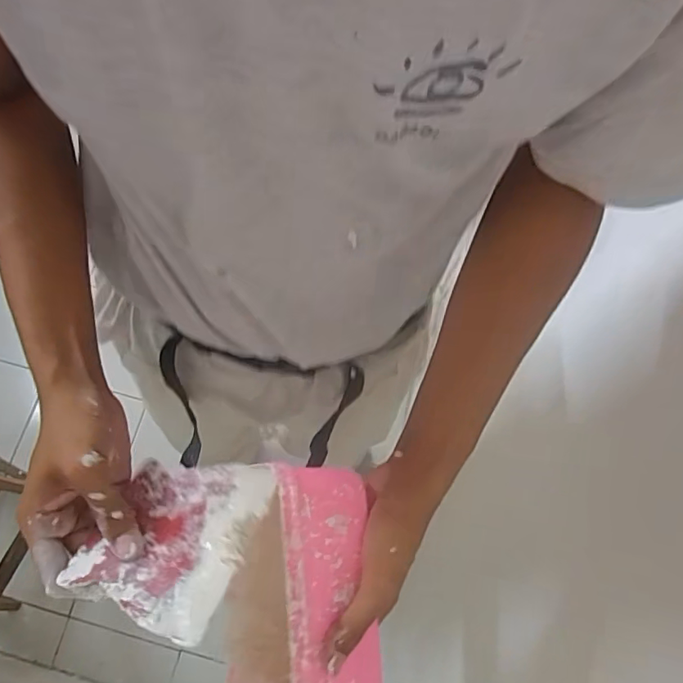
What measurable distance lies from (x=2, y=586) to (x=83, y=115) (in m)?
1.206

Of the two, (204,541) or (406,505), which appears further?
(406,505)

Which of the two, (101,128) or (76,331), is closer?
(101,128)

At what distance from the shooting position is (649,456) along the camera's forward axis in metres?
0.469

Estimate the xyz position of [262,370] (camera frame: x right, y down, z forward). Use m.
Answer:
(-0.074, 0.029, 0.489)

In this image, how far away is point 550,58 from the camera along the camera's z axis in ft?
0.831

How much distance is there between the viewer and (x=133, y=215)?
1.262 feet

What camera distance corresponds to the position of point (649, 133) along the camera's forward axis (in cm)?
33.0

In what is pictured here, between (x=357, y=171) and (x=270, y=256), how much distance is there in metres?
0.086

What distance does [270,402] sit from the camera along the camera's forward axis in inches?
19.95

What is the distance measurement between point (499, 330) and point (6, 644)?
4.434 ft

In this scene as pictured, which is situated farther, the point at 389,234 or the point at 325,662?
the point at 389,234

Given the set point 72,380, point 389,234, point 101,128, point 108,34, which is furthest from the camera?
point 389,234

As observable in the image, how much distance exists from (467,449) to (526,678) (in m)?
0.294

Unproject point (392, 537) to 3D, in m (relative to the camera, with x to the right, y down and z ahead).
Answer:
(0.033, 0.132, 0.349)

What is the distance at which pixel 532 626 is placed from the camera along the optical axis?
0.526m

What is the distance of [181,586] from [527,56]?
11.86 inches

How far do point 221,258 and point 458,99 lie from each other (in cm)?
16.8

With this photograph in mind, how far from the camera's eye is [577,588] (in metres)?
0.482

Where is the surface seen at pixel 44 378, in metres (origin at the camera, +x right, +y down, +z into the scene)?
(-0.202, 0.025, 0.341)

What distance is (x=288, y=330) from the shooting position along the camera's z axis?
410 mm

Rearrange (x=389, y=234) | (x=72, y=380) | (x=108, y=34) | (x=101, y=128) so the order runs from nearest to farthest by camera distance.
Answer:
(x=108, y=34) < (x=101, y=128) < (x=72, y=380) < (x=389, y=234)

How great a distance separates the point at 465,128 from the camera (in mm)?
284
